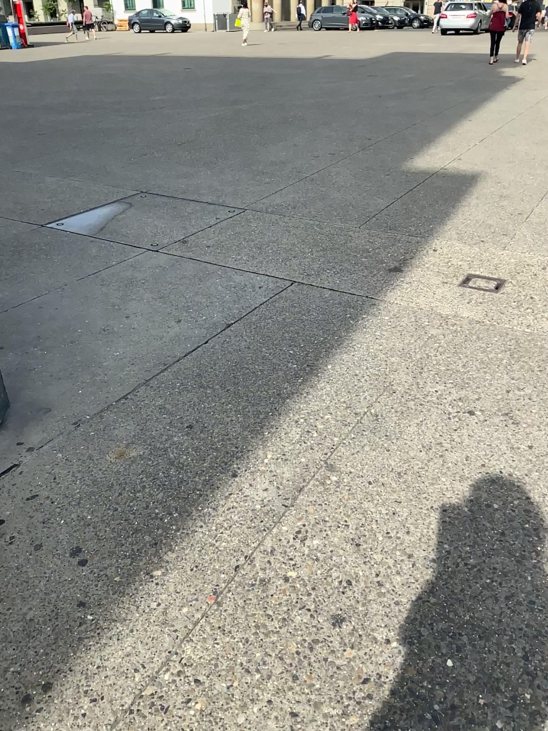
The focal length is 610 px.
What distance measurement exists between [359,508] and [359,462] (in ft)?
0.80

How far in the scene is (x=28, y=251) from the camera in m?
4.39

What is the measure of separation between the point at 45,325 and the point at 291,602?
2.25m

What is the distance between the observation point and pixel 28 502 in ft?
6.97

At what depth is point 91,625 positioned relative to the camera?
1.70 m

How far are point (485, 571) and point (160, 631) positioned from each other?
3.19ft

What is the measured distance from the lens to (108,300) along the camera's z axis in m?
3.64

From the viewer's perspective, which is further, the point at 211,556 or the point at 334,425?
the point at 334,425

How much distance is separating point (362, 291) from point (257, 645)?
2487mm

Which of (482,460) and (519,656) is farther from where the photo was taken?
(482,460)

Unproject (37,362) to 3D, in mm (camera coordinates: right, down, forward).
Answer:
(-1166, 25, 3008)

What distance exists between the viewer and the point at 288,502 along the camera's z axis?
2.12 m

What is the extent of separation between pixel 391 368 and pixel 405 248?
1760 mm

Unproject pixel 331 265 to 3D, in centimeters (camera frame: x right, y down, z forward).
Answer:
(40, -62, 413)

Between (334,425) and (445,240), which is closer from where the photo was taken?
(334,425)

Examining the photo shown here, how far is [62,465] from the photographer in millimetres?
2301

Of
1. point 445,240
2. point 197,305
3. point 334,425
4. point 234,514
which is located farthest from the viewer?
point 445,240

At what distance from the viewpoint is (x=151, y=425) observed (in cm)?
252

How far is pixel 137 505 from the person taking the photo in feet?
6.92

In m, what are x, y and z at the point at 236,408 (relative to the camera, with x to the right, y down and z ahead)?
(-0.15, 0.22, 2.62)

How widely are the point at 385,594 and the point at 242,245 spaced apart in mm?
3147

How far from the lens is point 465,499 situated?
2109 mm

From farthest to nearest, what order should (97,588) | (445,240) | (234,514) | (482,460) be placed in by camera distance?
(445,240)
(482,460)
(234,514)
(97,588)
